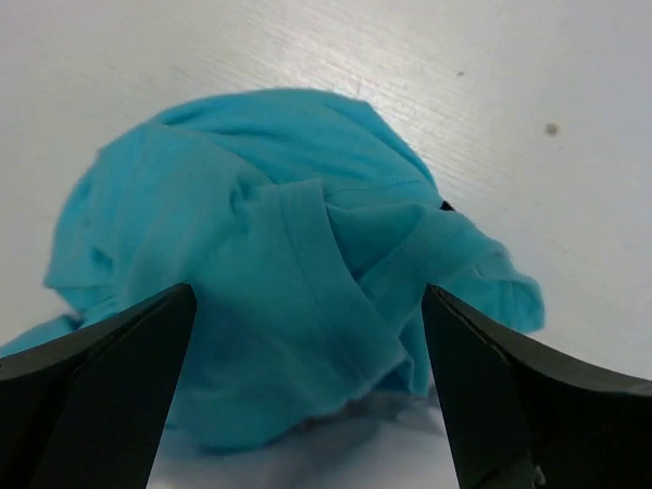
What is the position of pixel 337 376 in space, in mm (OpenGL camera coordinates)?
(4, -50, -161)

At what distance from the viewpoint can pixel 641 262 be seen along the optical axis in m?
0.230

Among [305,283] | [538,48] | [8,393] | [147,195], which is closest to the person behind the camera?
[8,393]

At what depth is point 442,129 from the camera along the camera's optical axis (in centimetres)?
22.3

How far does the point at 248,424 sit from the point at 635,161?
23.1cm

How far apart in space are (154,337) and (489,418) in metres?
0.086

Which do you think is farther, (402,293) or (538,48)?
(538,48)

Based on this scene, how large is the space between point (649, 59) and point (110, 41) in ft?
0.909

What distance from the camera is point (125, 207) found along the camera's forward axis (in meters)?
0.184

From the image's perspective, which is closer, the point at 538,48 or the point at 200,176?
the point at 200,176

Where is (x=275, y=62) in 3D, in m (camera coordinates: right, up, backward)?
(-0.026, 0.095, -0.222)

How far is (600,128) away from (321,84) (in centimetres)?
14.7

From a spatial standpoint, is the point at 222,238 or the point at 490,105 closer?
the point at 222,238

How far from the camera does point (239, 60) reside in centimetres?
22.3

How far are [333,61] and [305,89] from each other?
0.020 m

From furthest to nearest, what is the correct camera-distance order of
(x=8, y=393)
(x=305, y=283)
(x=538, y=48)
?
(x=538, y=48)
(x=305, y=283)
(x=8, y=393)

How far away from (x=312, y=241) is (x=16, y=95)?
0.659ft

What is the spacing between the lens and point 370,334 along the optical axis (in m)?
0.158

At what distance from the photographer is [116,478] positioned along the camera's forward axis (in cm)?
9.5

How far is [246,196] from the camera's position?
164 mm

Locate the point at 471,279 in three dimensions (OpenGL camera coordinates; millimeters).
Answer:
(63, -15, -183)

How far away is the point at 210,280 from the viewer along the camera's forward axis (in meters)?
0.155

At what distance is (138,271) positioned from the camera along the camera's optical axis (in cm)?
16.7
